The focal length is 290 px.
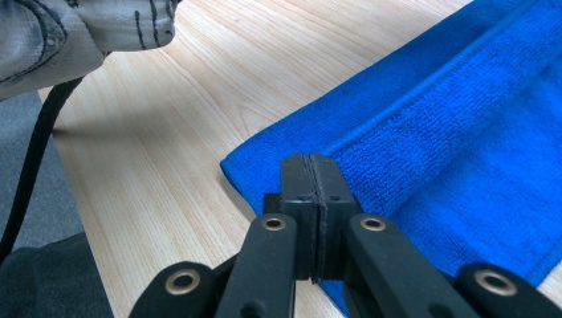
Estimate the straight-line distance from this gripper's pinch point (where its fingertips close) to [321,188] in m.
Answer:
0.027

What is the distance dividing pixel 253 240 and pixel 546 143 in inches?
8.09

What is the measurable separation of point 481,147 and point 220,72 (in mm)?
206

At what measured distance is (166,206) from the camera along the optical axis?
7.06 inches

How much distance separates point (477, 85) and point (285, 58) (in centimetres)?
14.8

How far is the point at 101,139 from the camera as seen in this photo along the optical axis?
0.722 ft

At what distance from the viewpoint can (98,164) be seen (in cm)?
20.5

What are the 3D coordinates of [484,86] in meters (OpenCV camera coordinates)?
(0.121, -0.043, 0.169)

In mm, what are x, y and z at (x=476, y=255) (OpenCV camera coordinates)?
(89, 43, 128)

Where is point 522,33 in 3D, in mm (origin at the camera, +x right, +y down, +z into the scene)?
(160, -83, 188)

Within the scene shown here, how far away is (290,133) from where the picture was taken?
0.655ft

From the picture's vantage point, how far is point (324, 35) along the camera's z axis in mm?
270

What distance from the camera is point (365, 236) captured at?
6.5 centimetres

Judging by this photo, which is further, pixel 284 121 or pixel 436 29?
pixel 436 29

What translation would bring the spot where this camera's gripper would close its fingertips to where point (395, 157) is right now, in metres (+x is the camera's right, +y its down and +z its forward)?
(0.047, -0.010, 0.026)

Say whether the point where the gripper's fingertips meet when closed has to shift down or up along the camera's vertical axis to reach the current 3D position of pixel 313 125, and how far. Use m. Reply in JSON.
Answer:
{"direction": "up", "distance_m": 0.033}

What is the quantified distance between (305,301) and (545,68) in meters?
0.236

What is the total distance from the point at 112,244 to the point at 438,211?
0.185m

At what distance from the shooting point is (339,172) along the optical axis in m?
0.095

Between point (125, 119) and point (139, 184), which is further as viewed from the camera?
point (125, 119)

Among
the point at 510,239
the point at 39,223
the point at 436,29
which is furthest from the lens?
the point at 39,223

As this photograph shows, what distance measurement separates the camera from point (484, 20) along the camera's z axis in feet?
0.806

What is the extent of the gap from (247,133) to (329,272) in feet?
0.465

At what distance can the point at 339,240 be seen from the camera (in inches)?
3.13

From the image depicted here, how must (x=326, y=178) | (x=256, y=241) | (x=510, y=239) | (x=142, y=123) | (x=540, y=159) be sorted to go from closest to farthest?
(x=256, y=241) < (x=326, y=178) < (x=510, y=239) < (x=540, y=159) < (x=142, y=123)

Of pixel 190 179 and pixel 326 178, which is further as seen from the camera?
pixel 190 179

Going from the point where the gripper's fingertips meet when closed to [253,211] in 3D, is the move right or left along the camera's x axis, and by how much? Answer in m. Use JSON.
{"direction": "left", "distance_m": 0.024}
